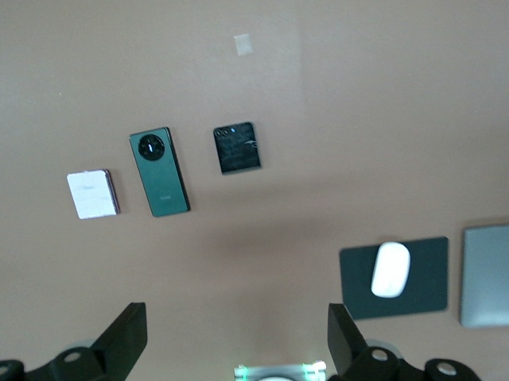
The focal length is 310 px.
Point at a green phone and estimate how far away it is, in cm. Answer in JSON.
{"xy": [153, 146], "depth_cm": 53.9}
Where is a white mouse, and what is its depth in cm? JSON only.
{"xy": [393, 257], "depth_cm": 57.3}
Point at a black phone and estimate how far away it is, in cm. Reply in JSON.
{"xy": [235, 139], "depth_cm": 53.9}
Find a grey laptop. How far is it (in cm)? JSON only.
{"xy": [485, 293], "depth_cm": 59.7}
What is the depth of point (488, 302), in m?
0.603
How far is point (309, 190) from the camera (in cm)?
56.2
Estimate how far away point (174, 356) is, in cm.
66.5
